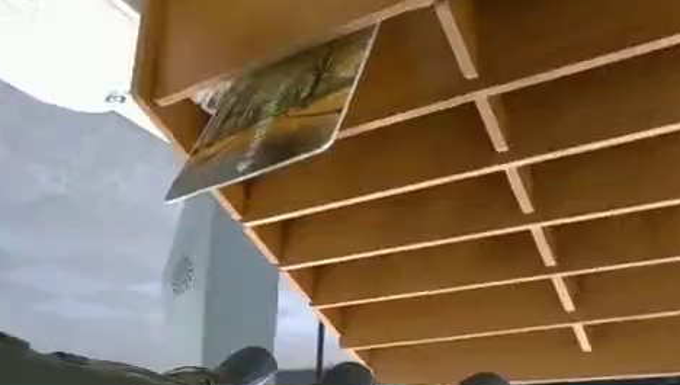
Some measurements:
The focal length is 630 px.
Q: Where along the depth axis is the tray at pixel 638,173, counting from the camera? Use a full sentence.
A: The depth of the tray at pixel 638,173 is 18.2 cm.
Q: Where along the depth axis is the card at pixel 275,114, counting from the camera? Use a full sentence.
A: The depth of the card at pixel 275,114 is 16.4 cm.
Q: Where along the depth axis is point 676,193, counting from the camera? Use a full sentence.
A: The depth of point 676,193 is 17.4 cm.
Q: Where along the depth axis is point 451,244, counting from the camera? Use a full sentence.
A: The depth of point 451,244 is 23.3 cm.
Q: Where along the depth axis is point 612,291, counting from the camera? Use a full sentence.
A: The depth of point 612,291 is 21.8 cm.
